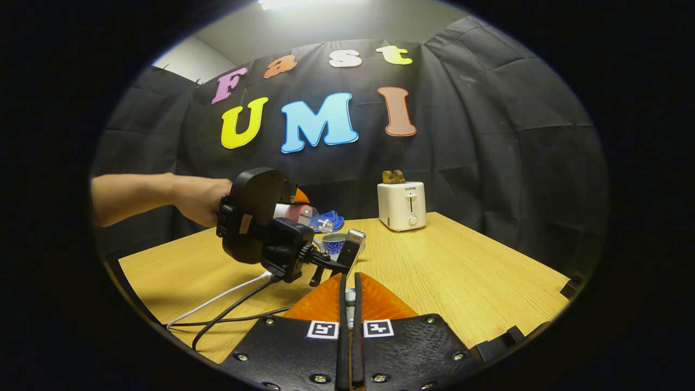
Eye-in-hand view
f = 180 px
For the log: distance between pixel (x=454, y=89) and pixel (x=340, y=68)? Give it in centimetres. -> 61.4 centimetres
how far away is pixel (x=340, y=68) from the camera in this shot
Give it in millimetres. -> 681 millimetres
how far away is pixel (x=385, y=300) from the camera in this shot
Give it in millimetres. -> 94 millimetres
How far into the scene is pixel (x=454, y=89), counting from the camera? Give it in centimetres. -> 58.8 centimetres
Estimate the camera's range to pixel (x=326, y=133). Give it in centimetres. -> 71.6 centimetres
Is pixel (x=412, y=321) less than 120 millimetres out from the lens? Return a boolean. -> True
